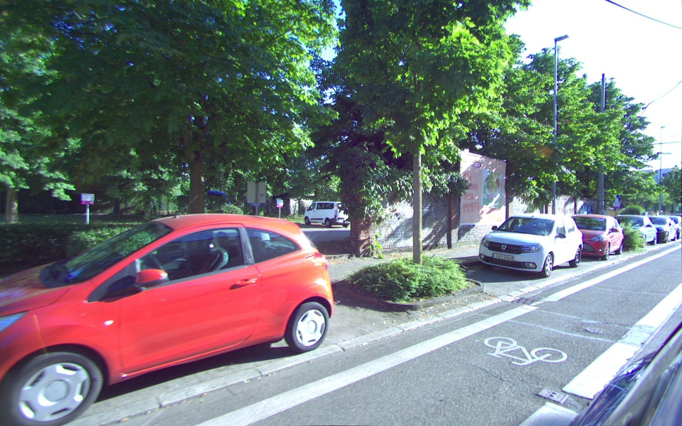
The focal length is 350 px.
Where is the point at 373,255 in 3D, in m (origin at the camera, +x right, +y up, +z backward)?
(1.03, -1.25, -9.92)

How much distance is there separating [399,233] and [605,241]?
7324mm

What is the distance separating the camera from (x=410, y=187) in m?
10.7

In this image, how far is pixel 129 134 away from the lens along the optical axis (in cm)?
661

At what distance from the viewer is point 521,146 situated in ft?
57.4

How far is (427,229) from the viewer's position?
464 inches

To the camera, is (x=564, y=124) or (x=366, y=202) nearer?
(x=366, y=202)

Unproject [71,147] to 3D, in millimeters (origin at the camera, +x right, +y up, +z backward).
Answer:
(-4888, 1091, -6506)

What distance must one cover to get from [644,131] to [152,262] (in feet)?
102

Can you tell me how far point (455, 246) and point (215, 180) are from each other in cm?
2131

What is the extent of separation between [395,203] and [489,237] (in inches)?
110

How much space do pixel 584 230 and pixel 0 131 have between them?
972 inches

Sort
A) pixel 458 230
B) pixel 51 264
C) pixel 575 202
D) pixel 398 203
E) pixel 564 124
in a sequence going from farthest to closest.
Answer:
pixel 564 124
pixel 575 202
pixel 458 230
pixel 398 203
pixel 51 264

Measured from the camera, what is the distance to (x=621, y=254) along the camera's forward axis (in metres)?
13.2

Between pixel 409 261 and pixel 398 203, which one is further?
pixel 398 203

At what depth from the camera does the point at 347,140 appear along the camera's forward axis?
494 inches

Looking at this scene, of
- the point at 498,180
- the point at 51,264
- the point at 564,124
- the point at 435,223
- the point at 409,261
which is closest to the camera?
the point at 51,264

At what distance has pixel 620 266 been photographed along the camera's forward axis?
34.1ft

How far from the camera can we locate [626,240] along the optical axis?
15.1m

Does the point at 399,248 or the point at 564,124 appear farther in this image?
the point at 564,124

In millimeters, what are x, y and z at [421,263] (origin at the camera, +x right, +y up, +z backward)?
(1695, -1045, -7012)

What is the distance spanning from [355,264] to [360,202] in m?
1.76

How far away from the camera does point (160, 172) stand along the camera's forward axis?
33.9 ft
